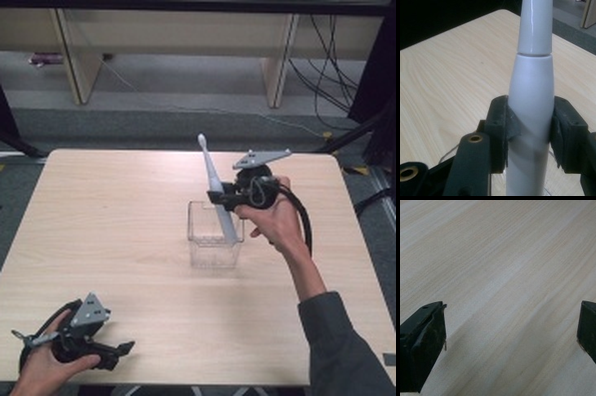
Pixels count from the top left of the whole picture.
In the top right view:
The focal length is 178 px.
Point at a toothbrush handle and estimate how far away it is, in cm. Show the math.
Location: (531, 101)
Opposite edges: (509, 97), (553, 98)
Span in the image = √((553 - 509)² + (98 - 97)²) = 44 px
Actual span ≈ 2.2 cm
Depth = focal length · actual span / span in the image = 178 · 2.2 / 44 = 8.9 cm
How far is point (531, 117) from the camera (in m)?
0.09
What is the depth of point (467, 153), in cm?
6.1
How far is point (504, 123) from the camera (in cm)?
7.5
